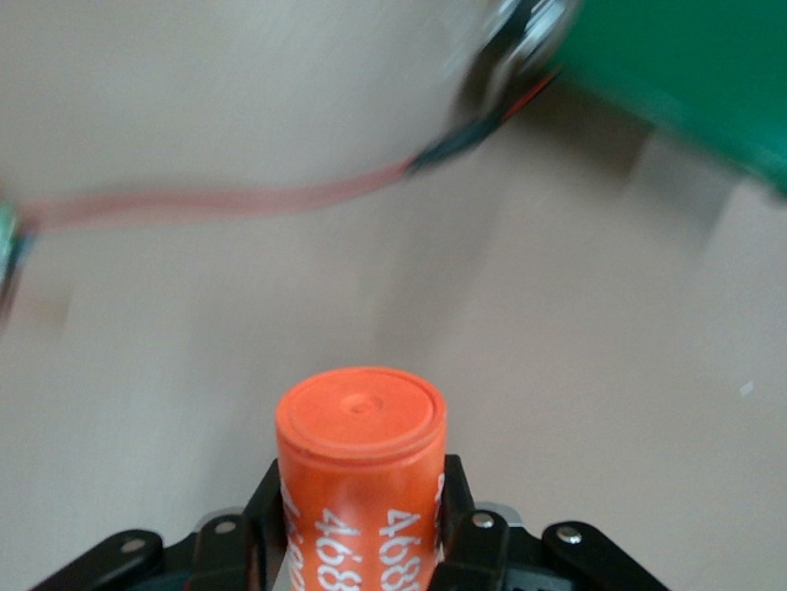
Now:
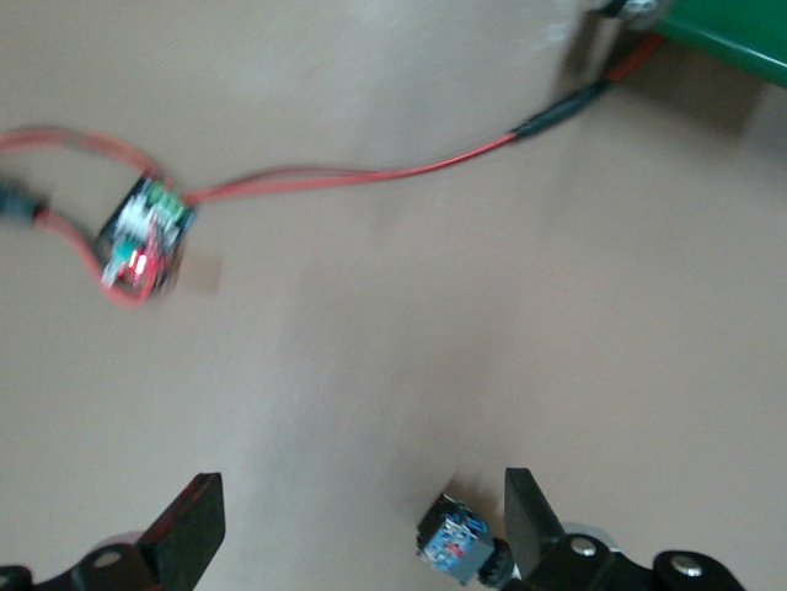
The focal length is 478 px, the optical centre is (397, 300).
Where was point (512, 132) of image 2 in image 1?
[405, 162]
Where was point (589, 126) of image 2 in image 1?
[486, 159]
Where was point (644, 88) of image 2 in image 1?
[539, 124]
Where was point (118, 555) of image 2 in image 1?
on the gripper
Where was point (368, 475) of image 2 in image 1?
hidden
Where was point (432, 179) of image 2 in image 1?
[322, 208]
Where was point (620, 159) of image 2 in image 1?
[517, 194]
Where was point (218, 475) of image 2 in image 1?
on the gripper
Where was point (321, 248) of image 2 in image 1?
[196, 282]
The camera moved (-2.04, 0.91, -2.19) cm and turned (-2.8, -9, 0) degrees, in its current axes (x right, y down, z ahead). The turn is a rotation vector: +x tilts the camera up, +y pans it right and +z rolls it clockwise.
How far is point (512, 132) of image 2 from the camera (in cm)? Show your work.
In image 1: (405, 162)
Lens distortion: small
Without the rotation = (405, 162) rotated by (2.8, 9, 0) degrees = (482, 134)
Parallax in x = 482 - 512 = -30 px
Pixels from centre = 482 - 397 = 85 px
Depth = (focal length * move right - pixels from centre * move ahead) / parallax = (478 * (-2.04) - 85 * (-2.19)) / (-30) = (-975.12 - (-186.15)) / (-30) = -788.97 / (-30) = 26.3 cm
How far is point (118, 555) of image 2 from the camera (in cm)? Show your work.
In image 1: it moves with the camera, so can't triangulate
Estimated depth: about 10.3 cm
